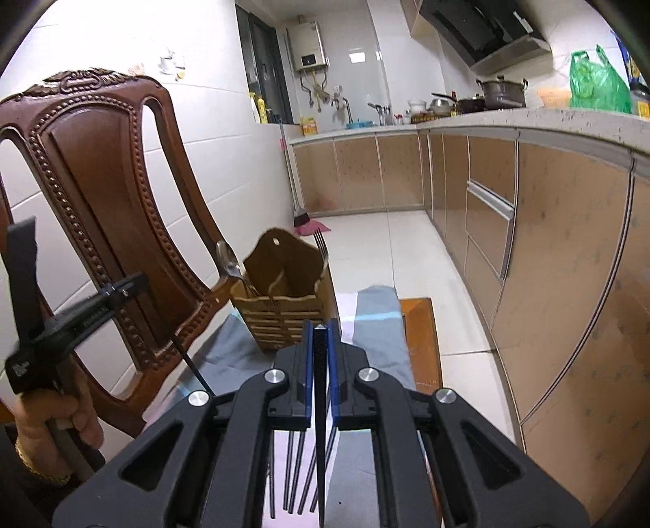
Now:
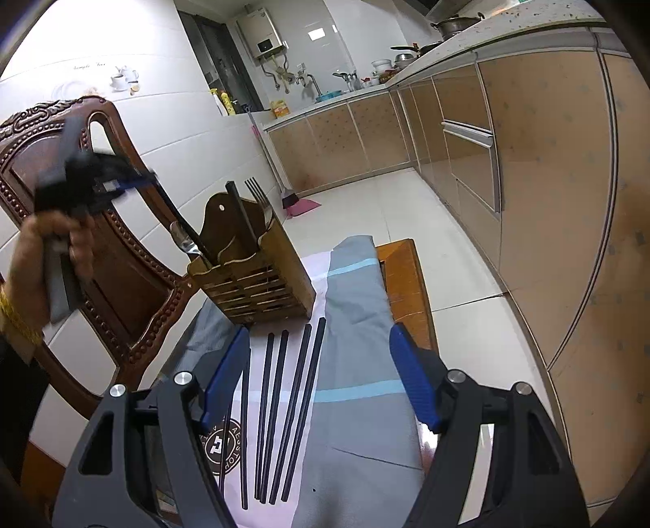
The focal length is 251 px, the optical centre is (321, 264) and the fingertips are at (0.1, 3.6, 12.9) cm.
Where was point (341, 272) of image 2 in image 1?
[368, 319]
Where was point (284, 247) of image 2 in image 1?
[329, 292]
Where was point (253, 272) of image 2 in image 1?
[298, 310]
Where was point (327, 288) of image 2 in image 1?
[353, 331]
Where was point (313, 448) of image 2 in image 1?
[340, 468]
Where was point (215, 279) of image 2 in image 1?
[255, 307]
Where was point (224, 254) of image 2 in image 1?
[274, 289]
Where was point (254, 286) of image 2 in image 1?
[295, 321]
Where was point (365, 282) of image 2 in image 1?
[390, 333]
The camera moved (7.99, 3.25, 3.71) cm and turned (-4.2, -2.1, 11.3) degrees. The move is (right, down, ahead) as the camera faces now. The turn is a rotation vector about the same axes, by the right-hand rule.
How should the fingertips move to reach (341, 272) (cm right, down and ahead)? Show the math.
In image 1: (368, 319)
Lens distortion: small
Corrected for the turn = (368, 319) rotated by (4.2, 2.1, -11.3) degrees = (385, 289)
Parallax in x = 385 - 341 = 44 px
Pixels from centre = 385 - 321 = 64 px
Depth = (focal length * move right - pixels from centre * move ahead) / parallax = (251 * 7.99 - 64 * 3.71) / 44 = (2005.49 - 237.44) / 44 = 1768.05 / 44 = 40.2 cm
Right of the camera = (x - centre x) * depth / focal length = (341 - 321) * 40.2 / 251 = 3.2 cm
Down from the camera = (y - centre y) * depth / focal length = (272 - 264) * 40.2 / 251 = 1.3 cm
Offset = (right, down, depth) - fingertips = (3.2, 1.3, 40.2) - (0.1, 3.6, 12.9) = (3.1, -2.3, 27.3) cm
Between the fingers? no
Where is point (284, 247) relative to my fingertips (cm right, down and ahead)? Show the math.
In image 1: (329, 292)
Lens distortion: small
Corrected for the turn = (329, 292) rotated by (4.2, 2.1, -11.3) degrees = (342, 271)
Parallax in x = 342 - 284 = 58 px
Pixels from centre = 342 - 321 = 21 px
Depth = (focal length * move right - pixels from centre * move ahead) / parallax = (251 * 7.99 - 21 * 3.71) / 58 = (2005.49 - 77.91) / 58 = 1927.58 / 58 = 33.2 cm
Right of the camera = (x - centre x) * depth / focal length = (284 - 321) * 33.2 / 251 = -4.9 cm
Down from the camera = (y - centre y) * depth / focal length = (247 - 264) * 33.2 / 251 = -2.2 cm
Offset = (right, down, depth) - fingertips = (-4.9, -2.2, 33.2) - (0.1, 3.6, 12.9) = (-5.0, -5.8, 20.3) cm
Between the fingers? no
